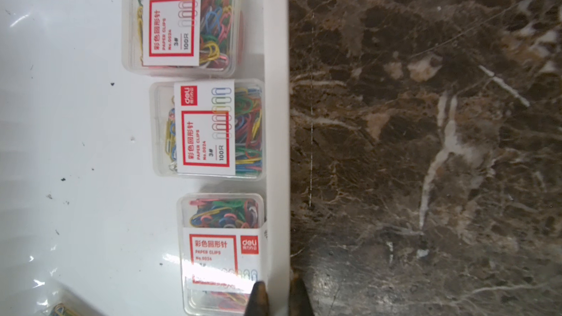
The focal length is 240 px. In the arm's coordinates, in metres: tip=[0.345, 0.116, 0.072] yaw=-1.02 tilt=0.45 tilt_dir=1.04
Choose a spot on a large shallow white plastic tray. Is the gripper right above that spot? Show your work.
Large shallow white plastic tray: at (48, 113)
Spot straight below the gripper: (300, 237)
Error right in the image ≈ -0.168 m
Error up in the image ≈ 0.075 m
Image right, in the arm's axes = (cos(yaw), sin(yaw)) = (cos(-1.02), sin(-1.02)) = (0.523, -0.852)
Image up, in the arm's axes = (-sin(yaw), cos(yaw)) = (0.852, 0.523)
Move = error right × image right + error up × image up = -0.168 × (0.523, -0.852) + 0.075 × (0.852, 0.523) = (-0.024, 0.182) m
Goal = tip + move = (0.345, 0.116) + (-0.024, 0.182) = (0.321, 0.298) m
Distance to move = √((-0.024)² + 0.182²) = 0.184 m
Lined up (within 0.02 m)? 0.184 ≥ 0.02, so no
